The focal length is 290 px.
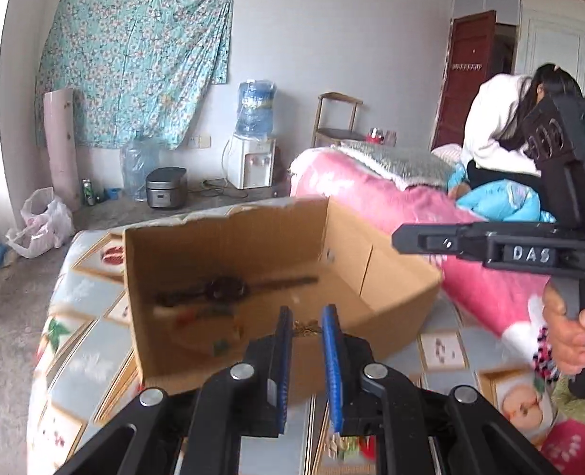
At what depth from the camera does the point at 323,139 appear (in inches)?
85.71

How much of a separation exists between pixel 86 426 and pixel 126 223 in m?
1.486

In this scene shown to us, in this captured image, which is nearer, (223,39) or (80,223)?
(80,223)

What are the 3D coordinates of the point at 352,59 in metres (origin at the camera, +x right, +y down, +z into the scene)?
(0.483, -1.487, 2.071)

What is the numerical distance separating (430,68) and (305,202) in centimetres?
297.0

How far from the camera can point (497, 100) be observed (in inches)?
31.57

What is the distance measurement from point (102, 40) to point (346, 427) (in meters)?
2.150

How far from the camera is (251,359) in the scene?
8.5cm

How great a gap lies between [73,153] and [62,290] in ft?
5.297

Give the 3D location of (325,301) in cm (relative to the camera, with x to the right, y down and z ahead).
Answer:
(4.6, 9.1, 40.4)

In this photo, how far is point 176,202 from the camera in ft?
5.390

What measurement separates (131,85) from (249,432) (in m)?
2.067

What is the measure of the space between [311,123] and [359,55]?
0.751 metres

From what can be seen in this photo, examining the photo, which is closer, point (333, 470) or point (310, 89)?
point (333, 470)

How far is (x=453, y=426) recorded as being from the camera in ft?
0.180

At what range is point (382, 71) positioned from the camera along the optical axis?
2.236m

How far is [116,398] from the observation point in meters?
0.228

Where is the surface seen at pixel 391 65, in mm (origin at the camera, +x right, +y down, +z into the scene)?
(887, -1584, 2232)

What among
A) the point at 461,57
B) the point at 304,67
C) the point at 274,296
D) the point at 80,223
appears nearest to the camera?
the point at 274,296

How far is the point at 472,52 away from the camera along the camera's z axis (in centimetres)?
204.6

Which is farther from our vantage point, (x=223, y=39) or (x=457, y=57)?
(x=457, y=57)

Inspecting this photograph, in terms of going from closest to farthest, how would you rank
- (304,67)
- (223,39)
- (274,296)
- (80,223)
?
1. (274,296)
2. (80,223)
3. (223,39)
4. (304,67)

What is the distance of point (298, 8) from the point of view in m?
1.687
